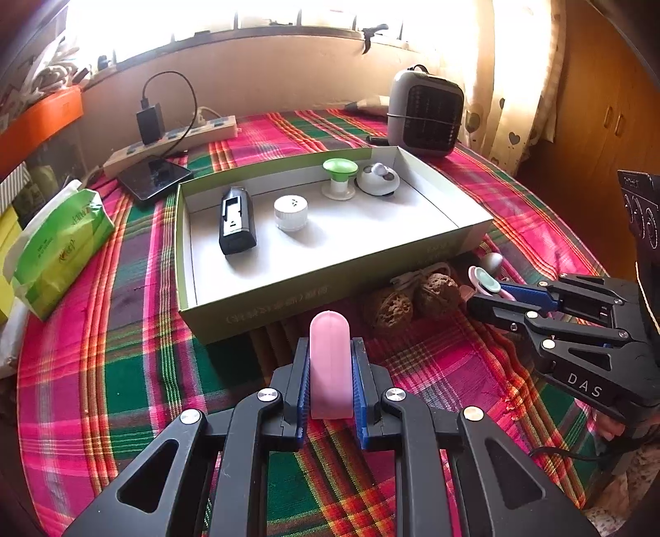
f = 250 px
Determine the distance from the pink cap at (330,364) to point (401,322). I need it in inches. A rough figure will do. 2 inches or so.
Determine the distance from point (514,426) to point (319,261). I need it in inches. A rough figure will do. 7 inches or so.
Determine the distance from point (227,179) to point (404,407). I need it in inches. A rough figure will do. 9 inches or so.
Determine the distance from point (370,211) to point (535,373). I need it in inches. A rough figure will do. 8 inches or so.
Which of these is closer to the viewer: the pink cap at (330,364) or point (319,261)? Pretty sure it's the pink cap at (330,364).
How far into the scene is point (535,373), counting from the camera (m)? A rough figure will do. Its depth is about 0.13 meters.
